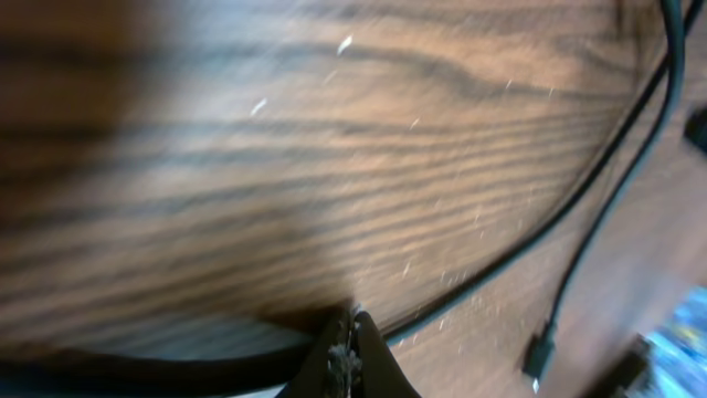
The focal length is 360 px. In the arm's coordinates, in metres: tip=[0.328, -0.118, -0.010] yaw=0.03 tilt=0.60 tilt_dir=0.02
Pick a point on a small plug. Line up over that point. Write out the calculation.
Small plug: at (541, 348)
Where the gripper would land: (344, 320)
Offset right in the image: about 0.140 m
Offset up in the image: about -0.101 m
Image right, in the arm's axes = (cos(yaw), sin(yaw)) = (cos(0.03), sin(0.03)) = (1.000, 0.030)
Image up, in the arm's axes = (-sin(yaw), cos(yaw)) = (-0.030, 1.000)
Move = offset right * image right + offset up * image up = 0.140 * (1.000, 0.030) + (-0.101) * (-0.030, 1.000) = (0.143, -0.097) m
Target = tip + move = (0.328, -0.118) + (0.143, -0.097) = (0.471, -0.215) m
Length of the move = sqrt(0.143^2 + (-0.097)^2) = 0.173 m
Already lined up (within 0.02 m)? 0.173 >= 0.02, so no
